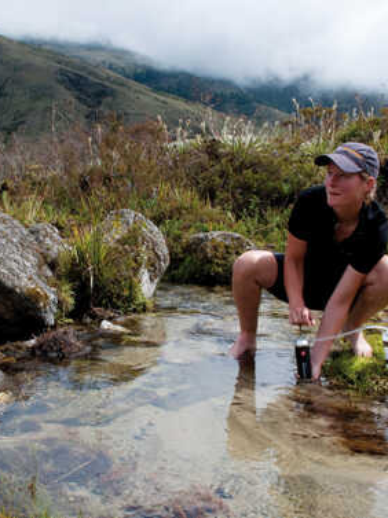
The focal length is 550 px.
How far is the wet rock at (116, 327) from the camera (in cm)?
599.2
